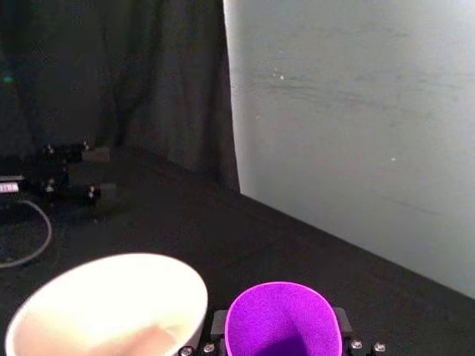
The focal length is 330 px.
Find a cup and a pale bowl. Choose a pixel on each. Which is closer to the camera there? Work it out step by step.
Cup: at (274, 321), depth ≈ 16.6 cm
Pale bowl: at (108, 330), depth ≈ 29.2 cm
Compare the depths: 16.6 < 29.2
Closer: cup
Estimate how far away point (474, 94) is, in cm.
54.7
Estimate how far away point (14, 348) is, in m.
0.207
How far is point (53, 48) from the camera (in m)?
0.705
